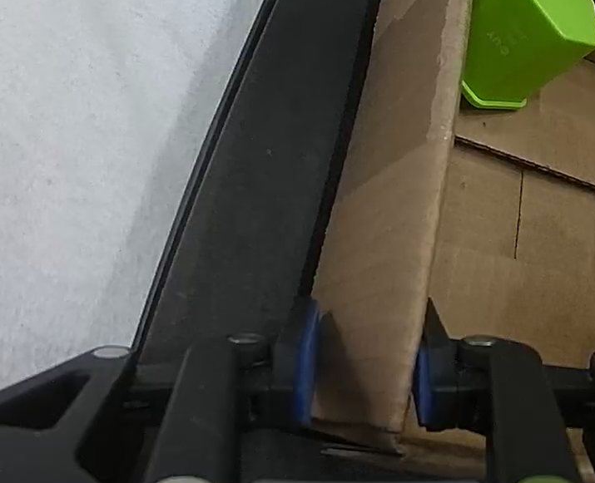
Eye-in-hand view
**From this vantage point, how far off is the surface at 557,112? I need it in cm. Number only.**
24.9

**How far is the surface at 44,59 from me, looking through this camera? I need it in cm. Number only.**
20.7

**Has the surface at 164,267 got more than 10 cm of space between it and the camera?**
Yes

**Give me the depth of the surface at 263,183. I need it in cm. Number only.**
21.8

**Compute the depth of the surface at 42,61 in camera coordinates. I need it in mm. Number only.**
207

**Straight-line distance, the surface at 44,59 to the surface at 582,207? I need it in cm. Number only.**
22.3

